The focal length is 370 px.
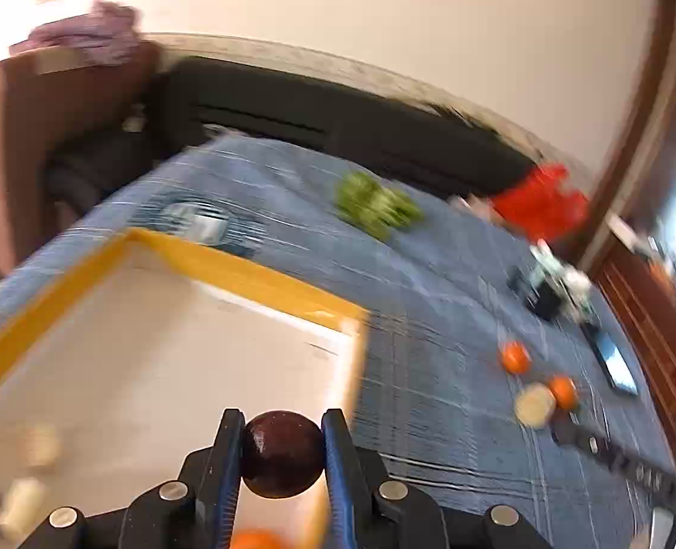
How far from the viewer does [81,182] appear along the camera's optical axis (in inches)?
40.26

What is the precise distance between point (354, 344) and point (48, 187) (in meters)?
1.359

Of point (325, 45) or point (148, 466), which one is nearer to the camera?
point (148, 466)

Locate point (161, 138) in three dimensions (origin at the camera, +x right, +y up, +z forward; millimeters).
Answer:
(-751, 630, 1424)

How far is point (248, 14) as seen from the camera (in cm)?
142.2

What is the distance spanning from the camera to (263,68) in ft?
4.956

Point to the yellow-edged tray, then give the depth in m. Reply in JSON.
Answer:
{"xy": [250, 280], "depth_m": 0.318}

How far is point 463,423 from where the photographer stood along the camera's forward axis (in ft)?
0.968

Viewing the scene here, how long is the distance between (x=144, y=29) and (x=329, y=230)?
1834 millimetres

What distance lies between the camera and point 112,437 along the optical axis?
0.183 meters

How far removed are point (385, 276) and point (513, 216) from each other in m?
1.055

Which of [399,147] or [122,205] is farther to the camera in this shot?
[399,147]

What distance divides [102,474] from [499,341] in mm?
419

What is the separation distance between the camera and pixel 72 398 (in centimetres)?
19.0

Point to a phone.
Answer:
[616, 364]

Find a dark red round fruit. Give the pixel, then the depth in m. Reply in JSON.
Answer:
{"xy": [283, 454], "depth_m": 0.093}

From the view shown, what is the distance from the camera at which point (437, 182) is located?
60.16 inches

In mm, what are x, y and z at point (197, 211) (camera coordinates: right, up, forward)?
(-170, 81, 427)

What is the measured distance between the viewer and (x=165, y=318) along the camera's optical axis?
0.918ft

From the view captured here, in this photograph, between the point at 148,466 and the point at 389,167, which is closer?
the point at 148,466
